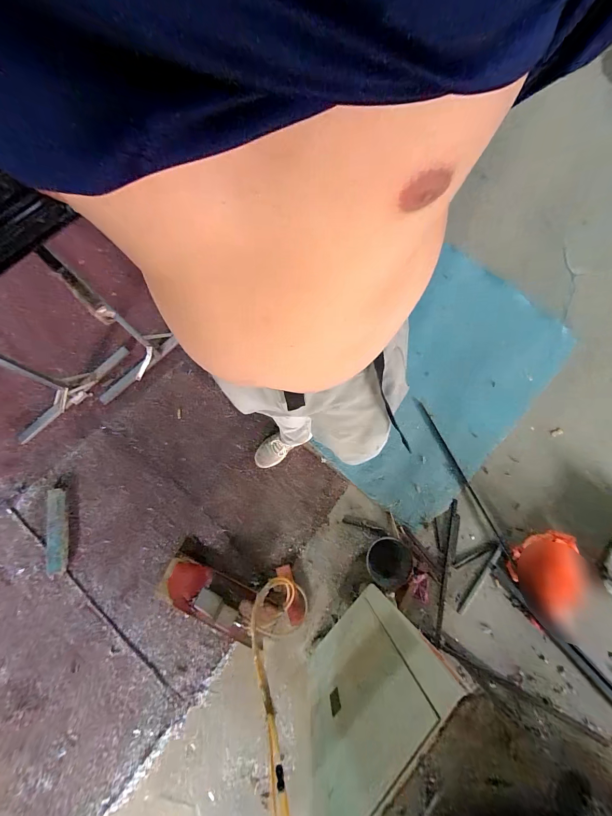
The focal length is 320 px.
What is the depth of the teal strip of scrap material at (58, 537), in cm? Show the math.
Edge pixels: (57, 487), (57, 575)
Actual size ~ 36.1 cm
Size in the image = 575 - 487 = 88 px
Distance = focal length * actual size / size in the image = 320 * 36.1 / 88 = 131.3 cm
